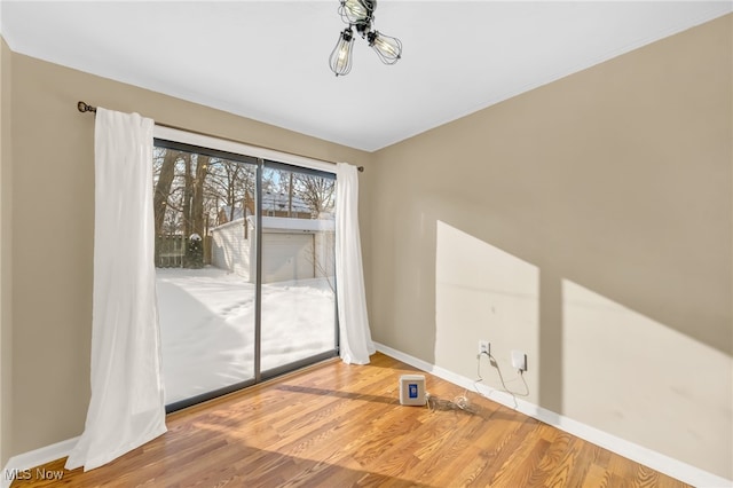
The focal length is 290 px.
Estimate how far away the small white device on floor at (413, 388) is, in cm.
233.4
